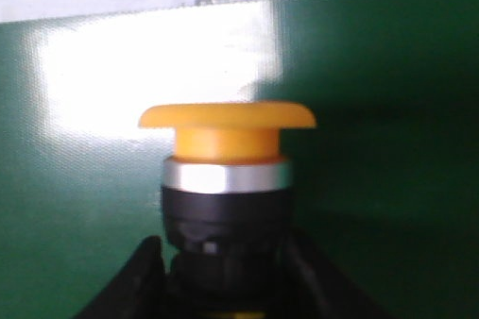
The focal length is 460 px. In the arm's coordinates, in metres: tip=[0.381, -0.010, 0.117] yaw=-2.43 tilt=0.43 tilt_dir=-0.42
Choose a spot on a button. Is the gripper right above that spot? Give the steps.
Button: at (227, 174)
Spot straight below the gripper: (230, 270)
Gap right in the image ≈ 0.005 m
Gap up in the image ≈ 0.025 m
Image right, in the arm's axes = (cos(yaw), sin(yaw)) = (cos(-2.43), sin(-2.43)) = (-0.757, -0.653)
Image up, in the arm's axes = (-sin(yaw), cos(yaw)) = (0.653, -0.757)
Move = gap right * image right + gap up * image up = 0.005 * (-0.757, -0.653) + 0.025 * (0.653, -0.757) = (0.013, -0.022) m
Goal = tip + move = (0.381, -0.010) + (0.013, -0.022) = (0.394, -0.032) m
Length of the move = sqrt(0.013^2 + (-0.022)^2) = 0.026 m
Lined up (within 0.02 m)? 0.026 >= 0.02, so no
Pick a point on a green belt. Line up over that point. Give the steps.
Green belt: at (33, 181)
Spot straight below the gripper: (230, 270)
Gap right in the image ≈ -0.077 m
Gap up in the image ≈ 0.021 m
Image right, in the arm's axes = (cos(yaw), sin(yaw)) = (cos(-2.43), sin(-2.43)) = (-0.757, -0.653)
Image up, in the arm's axes = (-sin(yaw), cos(yaw)) = (0.653, -0.757)
Move = gap right * image right + gap up * image up = -0.077 * (-0.757, -0.653) + 0.021 * (0.653, -0.757) = (0.072, 0.034) m
Goal = tip + move = (0.381, -0.010) + (0.072, 0.034) = (0.453, 0.024) m
Length of the move = sqrt(0.072^2 + 0.034^2) = 0.080 m
Lined up already (within 0.02 m)? 0.080 >= 0.02, so no
